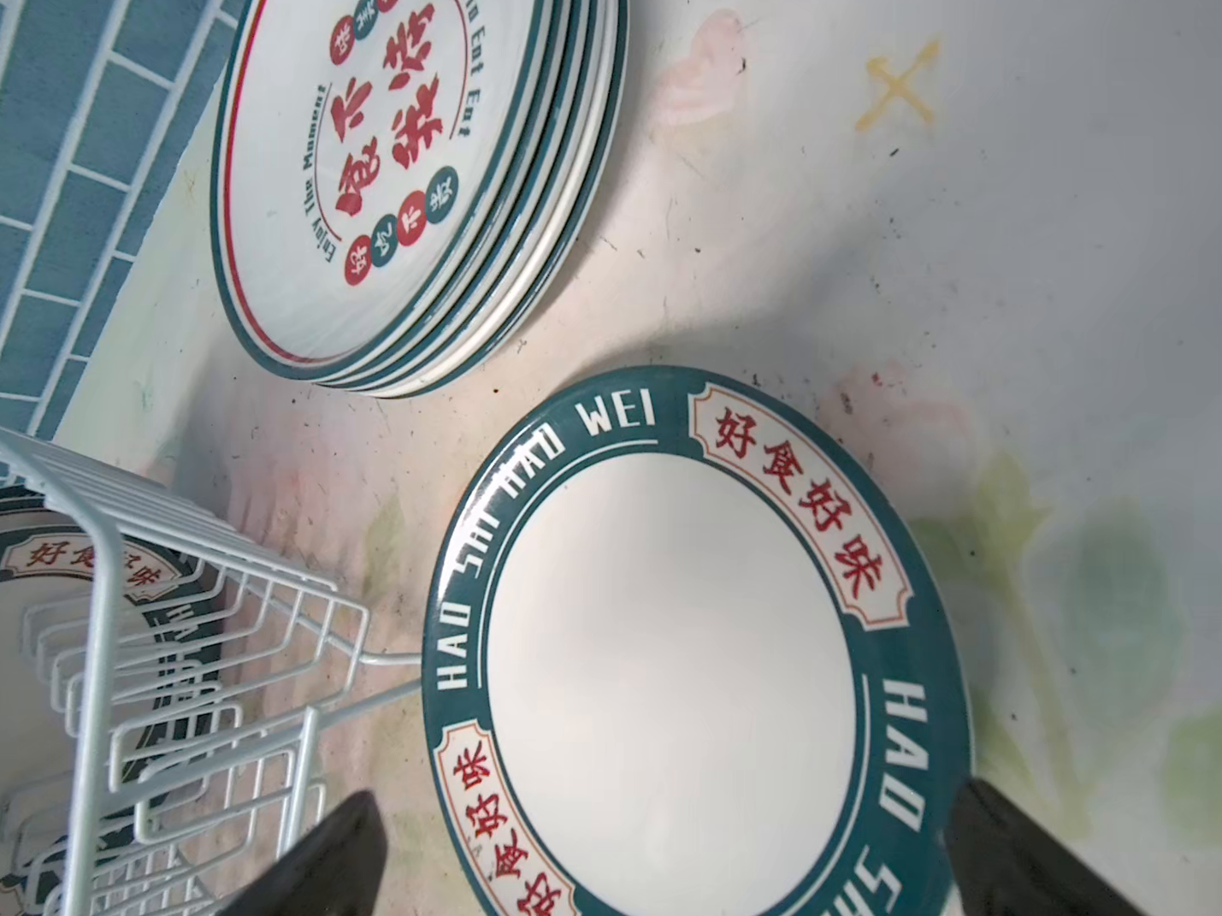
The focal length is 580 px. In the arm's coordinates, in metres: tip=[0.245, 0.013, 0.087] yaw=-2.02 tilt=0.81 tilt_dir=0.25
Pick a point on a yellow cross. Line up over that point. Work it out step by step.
Yellow cross: at (900, 89)
Where the gripper would land: (790, 728)
Error right in the image ≈ 0.031 m
Error up in the image ≈ 0.158 m
Image right, in the arm's axes = (cos(yaw), sin(yaw)) = (cos(-2.02), sin(-2.02)) = (-0.434, -0.901)
Image up, in the arm's axes = (-sin(yaw), cos(yaw)) = (0.901, -0.434)
Move = error right × image right + error up × image up = 0.031 × (-0.434, -0.901) + 0.158 × (0.901, -0.434) = (0.129, -0.097) m
Goal = tip + move = (0.245, 0.013) + (0.129, -0.097) = (0.374, -0.084) m
Distance to move = √(0.129² + (-0.097)²) = 0.161 m
Already lined up (within 0.02 m)? 0.161 ≥ 0.02, so no
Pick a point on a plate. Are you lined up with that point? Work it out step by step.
Plate: at (700, 723)
Where the gripper would land: (790, 728)
Error right in the image ≈ -0.026 m
Error up in the image ≈ -0.003 m
Image right, in the arm's axes = (cos(yaw), sin(yaw)) = (cos(-2.02), sin(-2.02)) = (-0.434, -0.901)
Image up, in the arm's axes = (-sin(yaw), cos(yaw)) = (0.901, -0.434)
Move = error right × image right + error up × image up = -0.026 × (-0.434, -0.901) + (-0.003) × (0.901, -0.434) = (0.009, 0.025) m
Goal = tip + move = (0.245, 0.013) + (0.009, 0.025) = (0.254, 0.038) m
Distance to move = √(0.009² + 0.025²) = 0.027 m
Lined up (within 0.02 m)? 0.027 ≥ 0.02, so no
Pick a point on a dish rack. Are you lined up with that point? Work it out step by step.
Dish rack: at (198, 684)
Where the gripper would land: (790, 728)
Error right in the image ≈ -0.353 m
Error up in the image ≈ -0.026 m (as if seen from straight overhead; perspective puts the point's pixel above the landing spot)
Image right, in the arm's axes = (cos(yaw), sin(yaw)) = (cos(-2.02), sin(-2.02)) = (-0.434, -0.901)
Image up, in the arm's axes = (-sin(yaw), cos(yaw)) = (0.901, -0.434)
Move = error right × image right + error up × image up = -0.353 × (-0.434, -0.901) + (-0.026) × (0.901, -0.434) = (0.130, 0.329) m
Goal = tip + move = (0.245, 0.013) + (0.130, 0.329) = (0.375, 0.342) m
Distance to move = √(0.130² + 0.329²) = 0.354 m
Lined up (within 0.02 m)? 0.354 ≥ 0.02, so no
